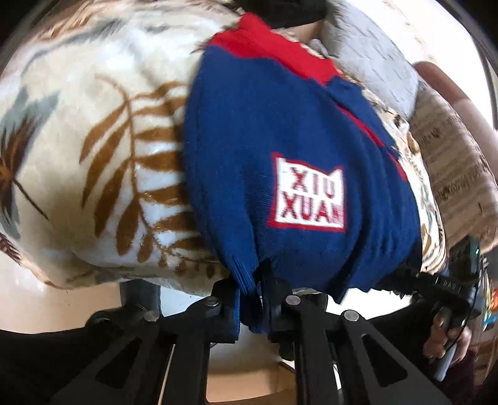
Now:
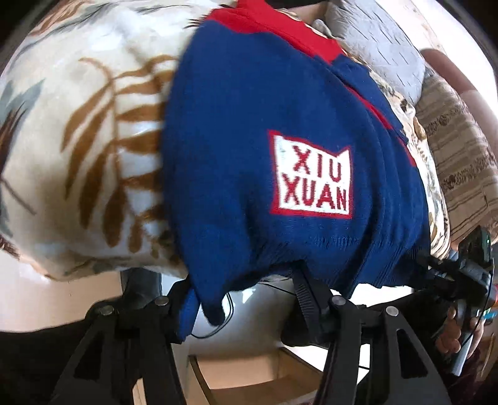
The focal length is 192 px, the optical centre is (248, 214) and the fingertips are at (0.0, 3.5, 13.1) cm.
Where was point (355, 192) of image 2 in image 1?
[348, 208]
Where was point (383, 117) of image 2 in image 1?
[375, 135]
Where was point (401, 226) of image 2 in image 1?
[391, 238]
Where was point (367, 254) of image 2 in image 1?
[357, 264]
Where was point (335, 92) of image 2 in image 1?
[329, 114]
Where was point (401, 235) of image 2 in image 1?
[392, 246]
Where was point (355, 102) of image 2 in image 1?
[347, 122]
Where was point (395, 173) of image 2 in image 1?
[386, 188]
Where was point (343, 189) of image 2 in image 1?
[336, 205]
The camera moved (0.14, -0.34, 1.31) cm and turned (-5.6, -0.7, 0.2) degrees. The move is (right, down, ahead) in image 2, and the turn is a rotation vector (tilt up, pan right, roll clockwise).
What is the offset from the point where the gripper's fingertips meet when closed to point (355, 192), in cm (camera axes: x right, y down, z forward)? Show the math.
In image 1: (348, 208)
Lens distortion: too large to triangulate
Depth by eye ≈ 11.8 cm
Right of the camera ≈ 7.5 cm
Down from the camera ≈ -1.5 cm
From the fingertips = (right, down, depth) - fingertips = (7.5, -1.5, 11.8) - (0.0, 3.5, 13.1) = (7.5, -5.0, -1.3) cm
Would closing now pinch that exact spot? no
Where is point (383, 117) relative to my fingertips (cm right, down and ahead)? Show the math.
In image 1: (375, 135)
Lens distortion: too large to triangulate
Depth by eye ≈ 19.6 cm
Right of the camera ≈ 19.5 cm
Down from the camera ≈ -13.9 cm
From the fingertips = (right, down, depth) - fingertips = (19.5, -13.9, 19.6) - (0.0, 3.5, 13.1) = (19.5, -17.4, 6.5) cm
Would closing now pinch that exact spot? no
